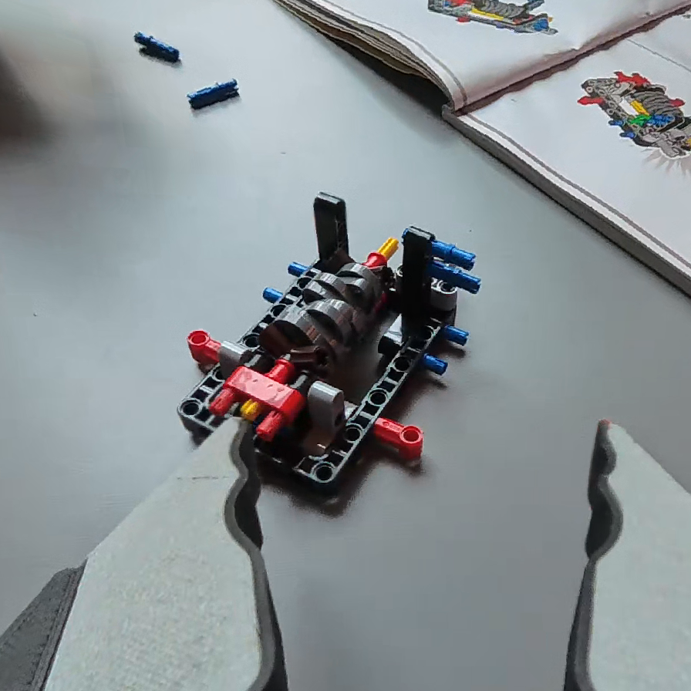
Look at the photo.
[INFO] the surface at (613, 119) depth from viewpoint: 30cm.
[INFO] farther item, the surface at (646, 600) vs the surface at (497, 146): The surface at (497, 146).
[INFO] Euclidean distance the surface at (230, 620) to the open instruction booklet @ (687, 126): 30cm.
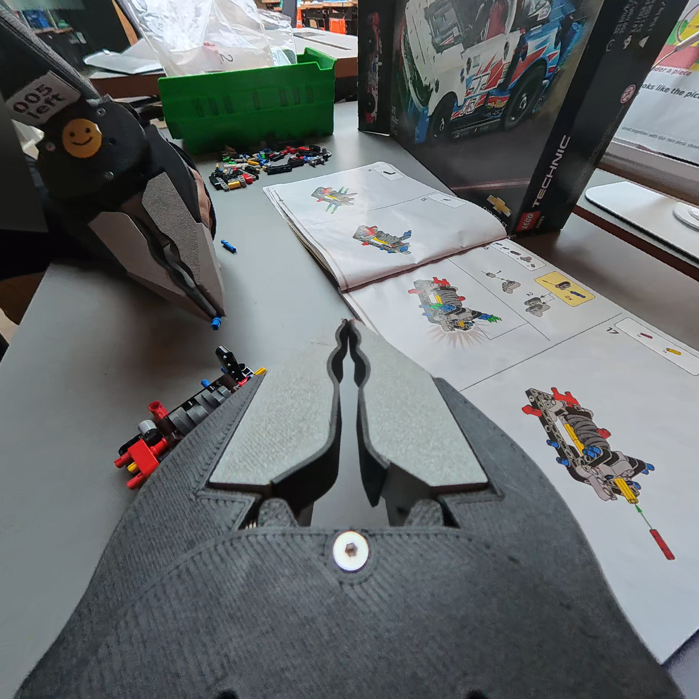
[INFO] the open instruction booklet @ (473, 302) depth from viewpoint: 25cm.
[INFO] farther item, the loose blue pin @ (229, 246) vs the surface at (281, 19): The surface at (281, 19).
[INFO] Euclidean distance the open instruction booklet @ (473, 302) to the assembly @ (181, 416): 23cm.
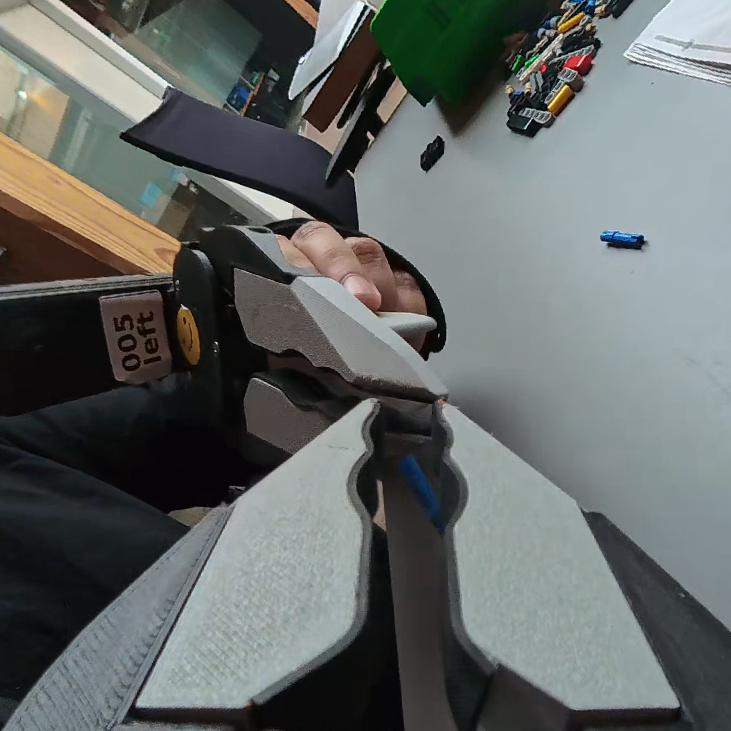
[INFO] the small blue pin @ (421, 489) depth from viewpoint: 19cm.
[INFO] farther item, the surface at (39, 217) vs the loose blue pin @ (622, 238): The surface at (39, 217).
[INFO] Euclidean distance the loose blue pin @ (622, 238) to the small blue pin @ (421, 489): 16cm.
